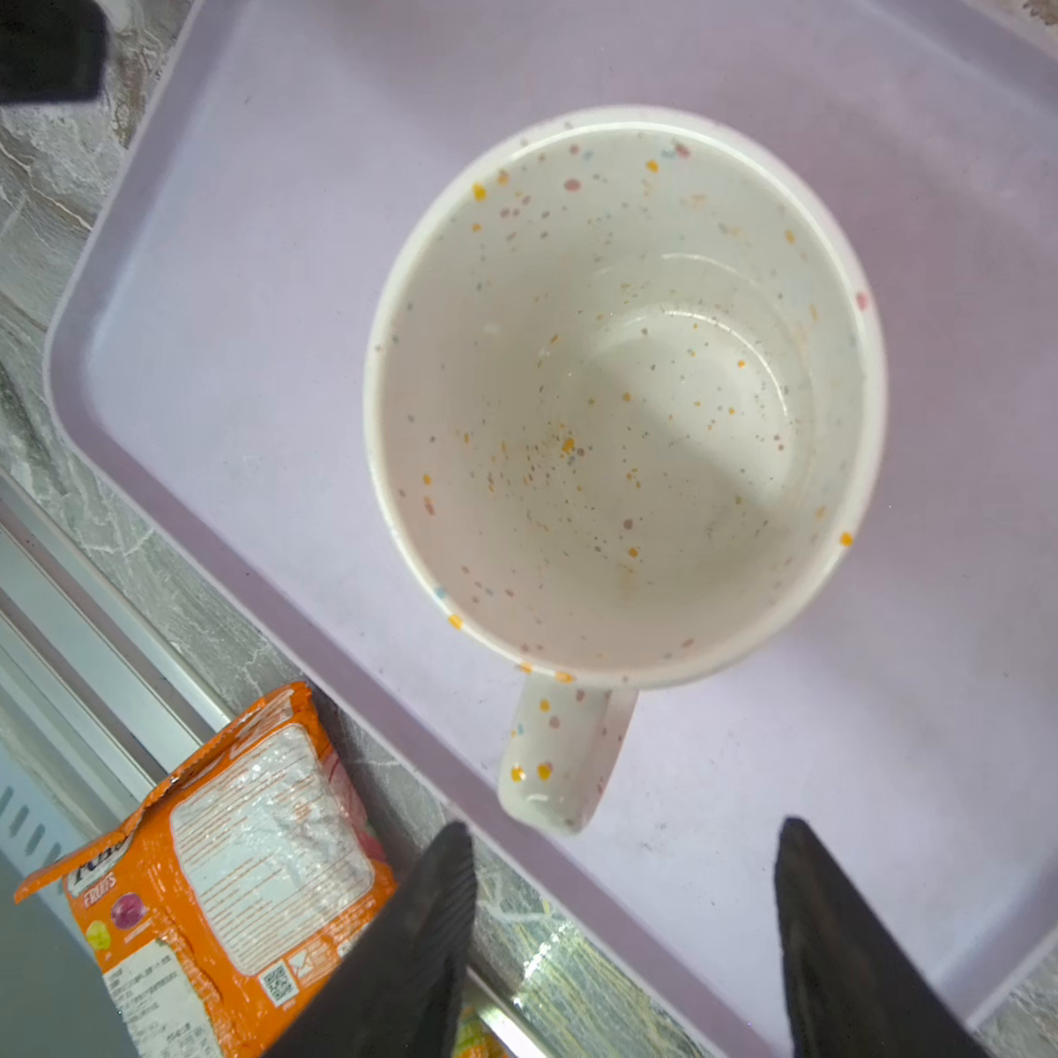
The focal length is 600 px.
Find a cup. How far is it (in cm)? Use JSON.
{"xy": [624, 387], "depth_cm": 17.7}
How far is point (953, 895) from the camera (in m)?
0.180
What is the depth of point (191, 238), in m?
0.223
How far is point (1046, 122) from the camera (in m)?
0.163
